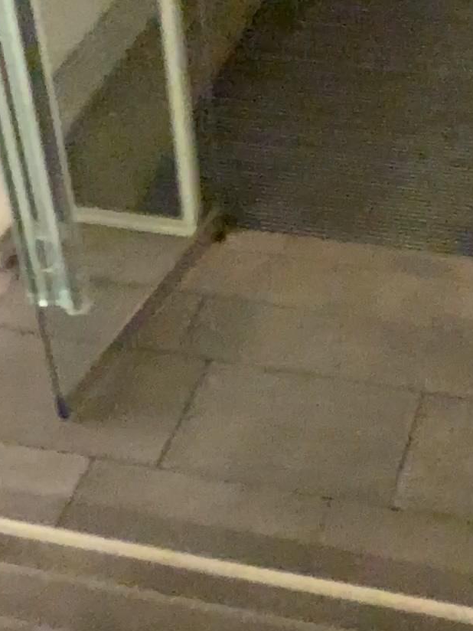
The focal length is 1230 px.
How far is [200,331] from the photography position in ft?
14.8

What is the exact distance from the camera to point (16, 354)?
4.45 meters

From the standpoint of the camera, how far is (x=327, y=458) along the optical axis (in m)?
3.95

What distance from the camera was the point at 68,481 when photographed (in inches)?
154

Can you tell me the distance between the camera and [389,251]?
189 inches

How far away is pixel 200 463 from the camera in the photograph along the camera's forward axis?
13.0ft

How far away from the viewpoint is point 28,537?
3.55 meters
